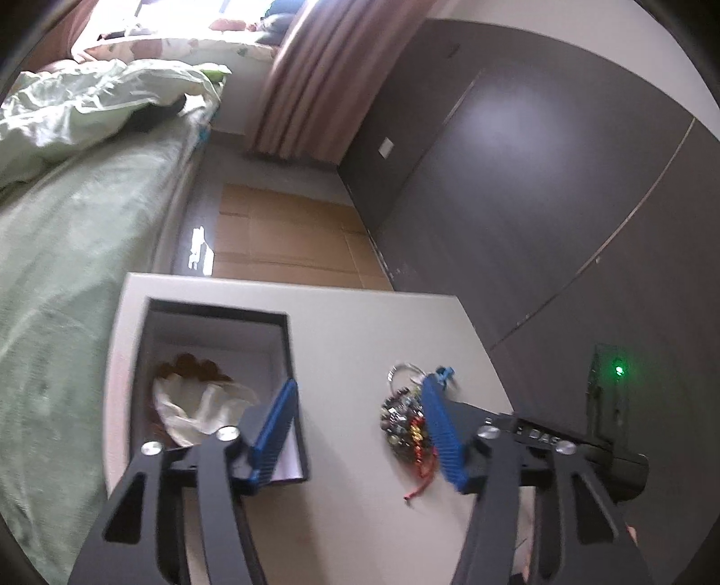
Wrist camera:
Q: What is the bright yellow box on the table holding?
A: The box is black, not yellow; it holds a whitish cloth-like item and some brown round things.
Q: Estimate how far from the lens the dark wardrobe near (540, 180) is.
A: 578 millimeters.
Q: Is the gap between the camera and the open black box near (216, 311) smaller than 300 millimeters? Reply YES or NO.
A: YES.
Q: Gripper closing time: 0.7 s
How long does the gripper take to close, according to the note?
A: The gripper takes 0.7 s to close.
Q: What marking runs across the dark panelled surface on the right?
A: Thin pale lines
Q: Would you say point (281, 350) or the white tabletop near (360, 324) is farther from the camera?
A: The white tabletop near (360, 324).
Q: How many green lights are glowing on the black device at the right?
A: One
